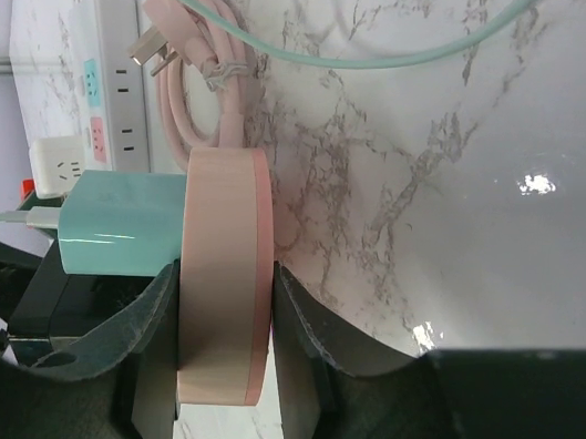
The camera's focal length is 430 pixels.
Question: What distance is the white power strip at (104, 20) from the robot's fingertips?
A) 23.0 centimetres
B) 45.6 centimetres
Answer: A) 23.0 centimetres

